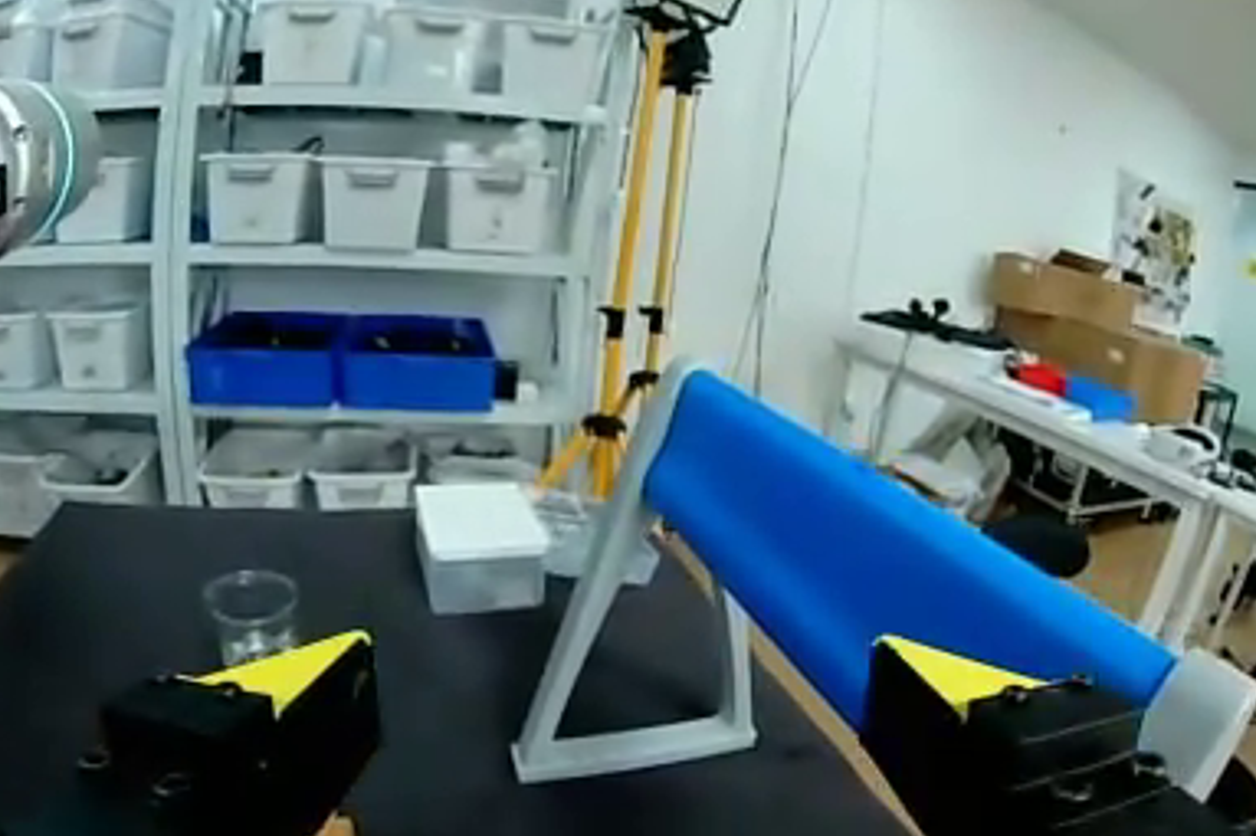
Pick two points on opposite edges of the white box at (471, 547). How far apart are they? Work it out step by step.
True size: about 11.1 cm
Edge pixels: (417, 552), (548, 541)
Apparent size = sqrt((548 - 417)^2 + (552 - 541)^2) = 131 px
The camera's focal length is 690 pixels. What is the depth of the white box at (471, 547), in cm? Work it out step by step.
Depth = focal length * true size / apparent size = 690 * 11.1 / 131 = 58.5 cm
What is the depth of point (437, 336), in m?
2.137
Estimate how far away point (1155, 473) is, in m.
1.277
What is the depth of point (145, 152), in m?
1.719
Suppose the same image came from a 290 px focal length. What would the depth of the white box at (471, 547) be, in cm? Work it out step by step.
Depth = focal length * true size / apparent size = 290 * 11.1 / 131 = 24.6 cm
